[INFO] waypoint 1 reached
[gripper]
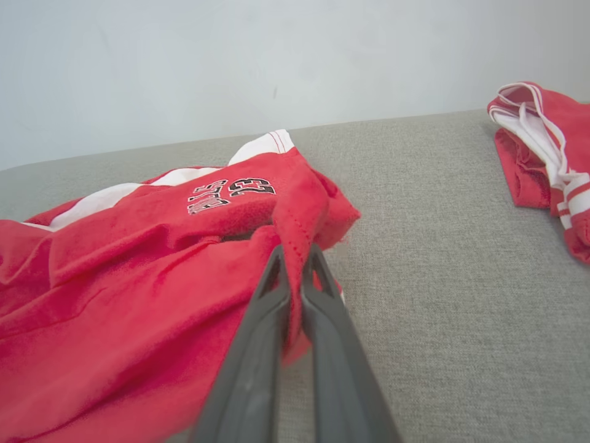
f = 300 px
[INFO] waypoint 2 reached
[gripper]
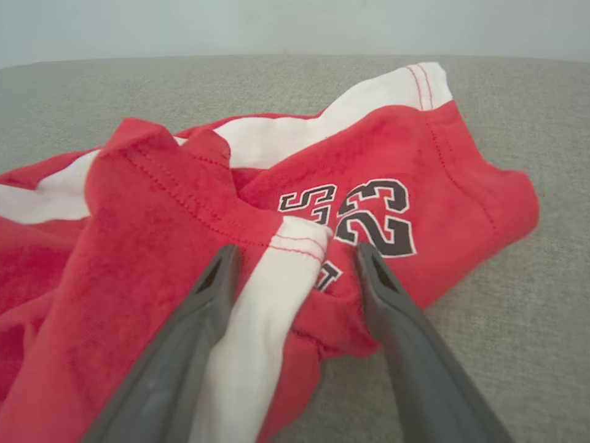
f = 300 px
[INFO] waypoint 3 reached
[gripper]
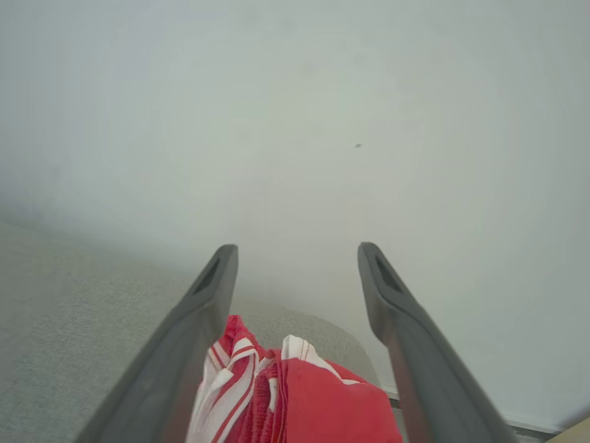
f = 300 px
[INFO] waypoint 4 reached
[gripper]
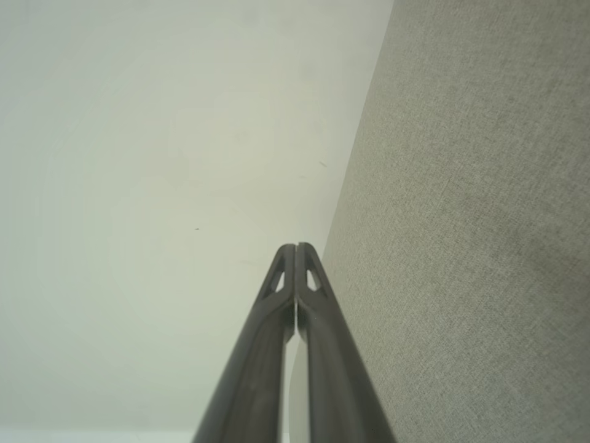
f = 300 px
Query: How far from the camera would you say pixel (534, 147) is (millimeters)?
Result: 151 mm or so.
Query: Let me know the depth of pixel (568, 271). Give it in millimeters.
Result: Close to 124 mm.
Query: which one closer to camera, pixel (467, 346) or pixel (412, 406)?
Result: It looks like pixel (467, 346) is nearer.
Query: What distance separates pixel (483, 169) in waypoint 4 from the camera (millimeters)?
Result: I'd say 183 mm.
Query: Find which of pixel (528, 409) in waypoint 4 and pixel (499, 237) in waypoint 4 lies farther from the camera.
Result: Pixel (499, 237) in waypoint 4 is more distant.
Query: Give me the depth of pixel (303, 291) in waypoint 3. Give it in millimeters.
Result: I'd say 523 mm.
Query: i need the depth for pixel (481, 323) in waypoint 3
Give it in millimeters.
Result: Its depth is about 535 mm.
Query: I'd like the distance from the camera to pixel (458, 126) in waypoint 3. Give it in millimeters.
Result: 389 mm, roughly.
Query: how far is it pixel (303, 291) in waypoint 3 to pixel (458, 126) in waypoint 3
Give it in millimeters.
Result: I'd say 341 mm.
